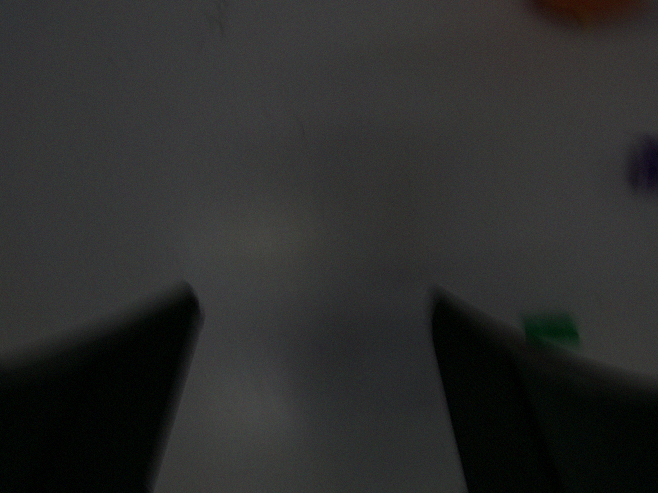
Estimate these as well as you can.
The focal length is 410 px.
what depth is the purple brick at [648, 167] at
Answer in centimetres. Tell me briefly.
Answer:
It's about 28 centimeters away.
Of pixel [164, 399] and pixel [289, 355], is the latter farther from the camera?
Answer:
Yes
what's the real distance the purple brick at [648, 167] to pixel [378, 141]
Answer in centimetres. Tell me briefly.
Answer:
It's about 19 centimeters.
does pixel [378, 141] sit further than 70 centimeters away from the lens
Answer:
No
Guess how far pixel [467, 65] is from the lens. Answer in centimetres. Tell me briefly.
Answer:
About 30 centimeters.
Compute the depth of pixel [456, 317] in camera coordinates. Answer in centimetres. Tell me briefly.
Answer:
12 centimeters, roughly.
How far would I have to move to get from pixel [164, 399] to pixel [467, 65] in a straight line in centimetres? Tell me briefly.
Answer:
Somewhere around 29 centimeters.
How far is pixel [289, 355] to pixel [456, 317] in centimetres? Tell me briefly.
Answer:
That's roughly 19 centimeters.
